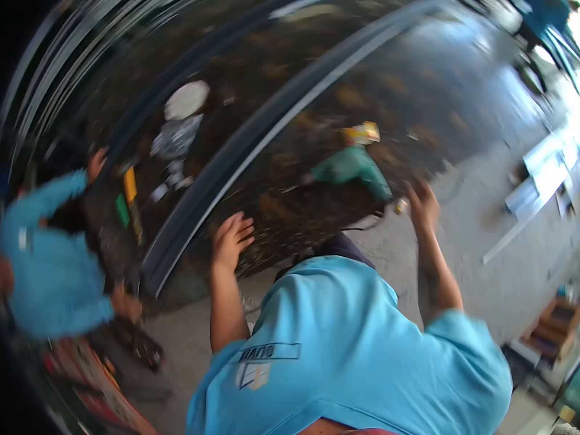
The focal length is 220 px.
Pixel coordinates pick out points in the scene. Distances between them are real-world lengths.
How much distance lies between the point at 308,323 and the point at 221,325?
0.648ft

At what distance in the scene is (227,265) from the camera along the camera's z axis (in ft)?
1.51

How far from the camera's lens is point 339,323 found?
0.26 meters

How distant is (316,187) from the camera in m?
0.56

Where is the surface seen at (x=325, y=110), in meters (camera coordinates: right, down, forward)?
(0.093, -0.307, 0.587)

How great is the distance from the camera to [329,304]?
1.013 feet

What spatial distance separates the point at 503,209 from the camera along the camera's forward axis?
105.4cm

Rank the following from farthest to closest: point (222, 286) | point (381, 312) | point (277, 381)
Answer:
1. point (222, 286)
2. point (381, 312)
3. point (277, 381)

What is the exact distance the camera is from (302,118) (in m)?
0.59

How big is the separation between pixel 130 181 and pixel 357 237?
1208 millimetres

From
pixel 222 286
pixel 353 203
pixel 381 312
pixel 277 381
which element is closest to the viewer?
pixel 277 381

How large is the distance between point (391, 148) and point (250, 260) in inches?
19.27

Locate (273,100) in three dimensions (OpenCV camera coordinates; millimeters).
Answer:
(-55, -309, 539)

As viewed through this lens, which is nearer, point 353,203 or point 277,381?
point 277,381

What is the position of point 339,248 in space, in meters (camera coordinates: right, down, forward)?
(0.140, 0.090, 0.625)

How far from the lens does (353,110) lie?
1.832ft

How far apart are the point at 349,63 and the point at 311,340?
696mm

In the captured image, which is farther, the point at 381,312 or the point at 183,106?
the point at 183,106

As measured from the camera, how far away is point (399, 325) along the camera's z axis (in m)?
0.23

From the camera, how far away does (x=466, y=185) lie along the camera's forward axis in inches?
44.06

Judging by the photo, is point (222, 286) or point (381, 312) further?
point (222, 286)

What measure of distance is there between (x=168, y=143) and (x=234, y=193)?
10.55 inches

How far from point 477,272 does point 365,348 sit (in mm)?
1660
